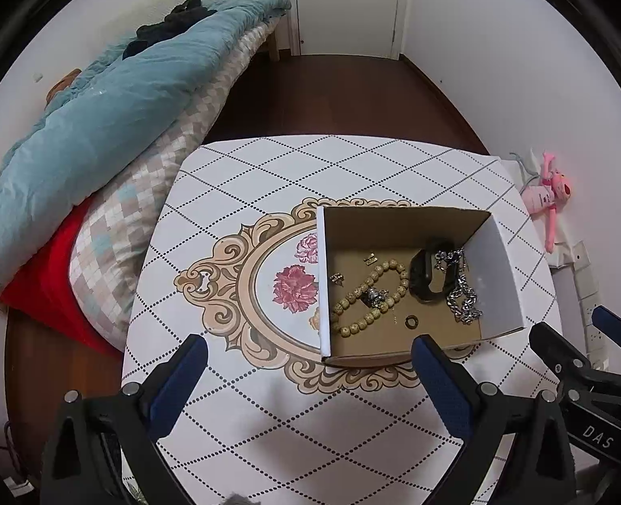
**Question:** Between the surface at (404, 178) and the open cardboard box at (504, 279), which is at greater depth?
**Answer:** The surface at (404, 178)

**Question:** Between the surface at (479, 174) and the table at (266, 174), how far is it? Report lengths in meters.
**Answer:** Around 0.332 m

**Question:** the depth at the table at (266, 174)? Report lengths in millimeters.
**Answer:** Around 313 mm

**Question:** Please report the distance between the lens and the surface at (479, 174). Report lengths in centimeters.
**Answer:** Around 31.7 cm

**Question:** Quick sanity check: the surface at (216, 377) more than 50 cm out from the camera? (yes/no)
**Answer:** No

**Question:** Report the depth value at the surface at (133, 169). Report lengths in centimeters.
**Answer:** Around 31.0 cm

